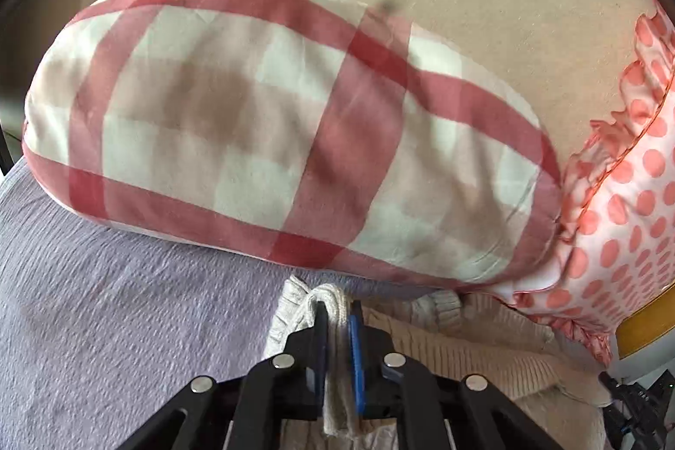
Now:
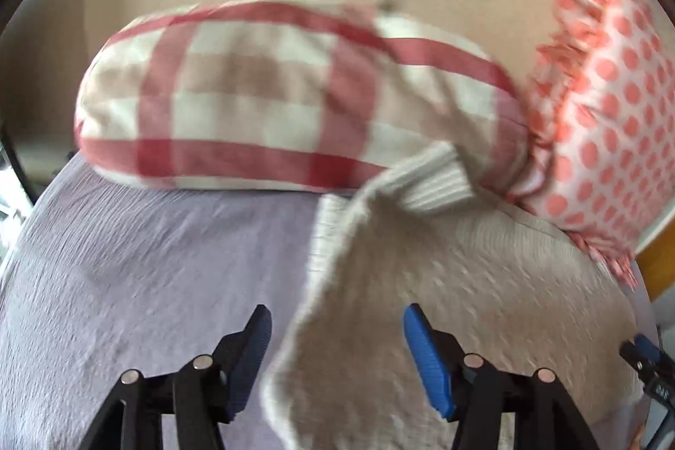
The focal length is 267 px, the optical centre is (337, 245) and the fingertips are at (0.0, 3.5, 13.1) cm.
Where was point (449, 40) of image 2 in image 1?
[498, 91]
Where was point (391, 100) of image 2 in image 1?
[407, 173]
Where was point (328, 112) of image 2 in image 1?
[310, 179]
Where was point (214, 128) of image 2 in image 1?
[150, 174]
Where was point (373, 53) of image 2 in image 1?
[394, 92]
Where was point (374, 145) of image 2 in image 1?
[371, 233]
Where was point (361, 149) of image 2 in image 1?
[351, 235]
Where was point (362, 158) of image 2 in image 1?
[351, 246]
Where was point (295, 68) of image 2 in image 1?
[276, 99]
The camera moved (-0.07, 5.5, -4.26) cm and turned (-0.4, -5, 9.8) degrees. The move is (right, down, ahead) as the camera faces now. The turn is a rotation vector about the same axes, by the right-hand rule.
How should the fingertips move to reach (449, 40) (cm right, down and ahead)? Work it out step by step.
In image 1: (498, 91)
Lens distortion: too large to triangulate
Depth ≈ 15.0 cm
Right of the camera ≈ 8.8 cm
Down from the camera ≈ -16.2 cm
From the fingertips = (right, down, depth) - fingertips = (8.8, -16.2, 15.0) - (0.0, 3.5, 13.1) = (8.8, -19.7, 1.9) cm
Between the fingers? no
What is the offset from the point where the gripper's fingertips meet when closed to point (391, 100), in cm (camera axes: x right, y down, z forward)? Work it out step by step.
In image 1: (407, 173)
Lens distortion: too large to triangulate
Depth ≈ 14.8 cm
Right of the camera ≈ 3.4 cm
Down from the camera ≈ -9.1 cm
From the fingertips = (right, down, depth) - fingertips = (3.4, -9.1, 14.8) - (0.0, 3.5, 13.1) = (3.4, -12.6, 1.7) cm
Between the fingers? no
